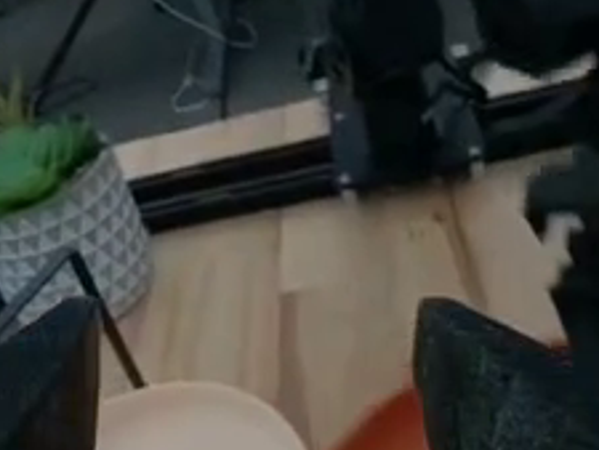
camera depth of the spot at (155, 264) = 75.1 cm.
nearer item, the spot at (427, 315) vs the spot at (97, 30) = The spot at (427, 315).
the spot at (105, 286) distance from viewpoint = 68.0 cm.
estimated depth of the spot at (390, 390) = 57.0 cm.
